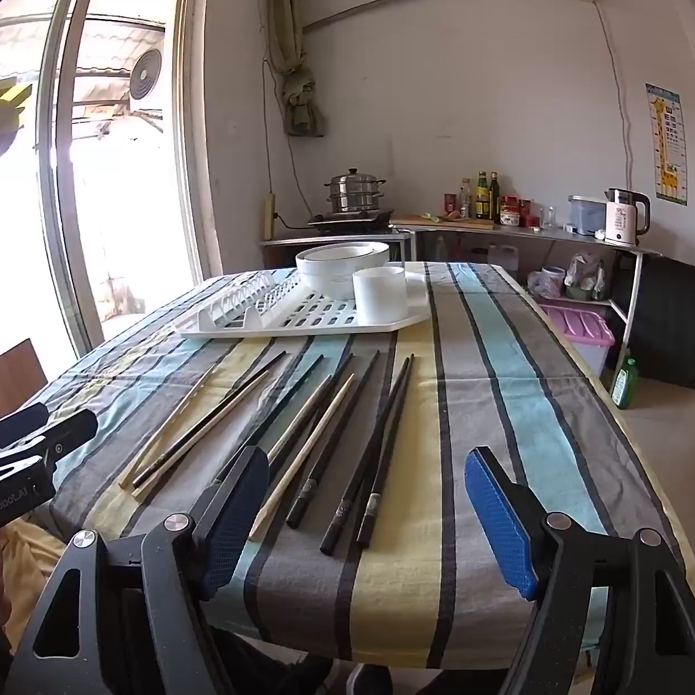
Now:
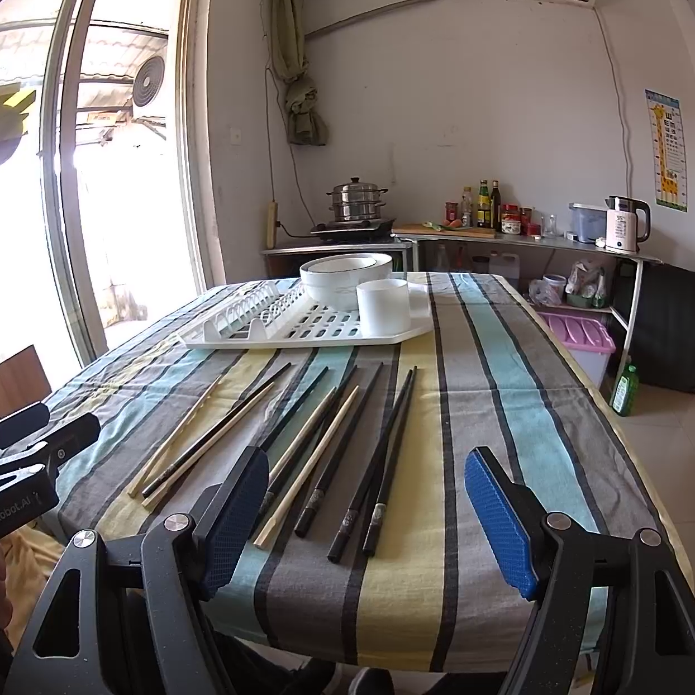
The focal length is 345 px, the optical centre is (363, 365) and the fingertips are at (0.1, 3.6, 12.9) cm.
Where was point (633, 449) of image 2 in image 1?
[635, 439]
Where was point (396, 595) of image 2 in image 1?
[391, 589]
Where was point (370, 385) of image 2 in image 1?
[366, 373]
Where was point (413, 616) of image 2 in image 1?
[408, 611]
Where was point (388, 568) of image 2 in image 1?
[382, 561]
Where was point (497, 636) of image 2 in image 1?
[496, 633]
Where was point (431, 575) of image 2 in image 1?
[428, 568]
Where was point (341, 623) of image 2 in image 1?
[334, 617]
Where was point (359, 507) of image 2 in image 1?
[353, 497]
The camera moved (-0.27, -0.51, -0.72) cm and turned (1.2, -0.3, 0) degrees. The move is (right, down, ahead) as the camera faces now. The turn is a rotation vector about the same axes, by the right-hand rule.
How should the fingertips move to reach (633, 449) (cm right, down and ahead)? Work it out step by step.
Same point in image 1: (635, 439)
Lens distortion: too large to triangulate
Depth by eye ~ 21.9 cm
Right of the camera ~ 22.9 cm
Down from the camera ~ 7.1 cm
From the fingertips = (right, down, depth) - fingertips = (22.9, 7.1, 21.9) - (0.1, 3.6, 12.9) = (22.8, 3.5, 9.0) cm
If I closed now, would that point be between the fingertips? no
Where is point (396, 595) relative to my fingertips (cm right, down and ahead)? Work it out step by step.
Same point in image 1: (391, 589)
Lens distortion: too large to triangulate
Depth by eye ~ 15.3 cm
Right of the camera ~ 1.8 cm
Down from the camera ~ 12.2 cm
From the fingertips = (right, down, depth) - fingertips = (1.8, 12.2, 15.3) - (0.1, 3.6, 12.9) = (1.7, 8.6, 2.4) cm
If I closed now, would that point be between the fingertips? no
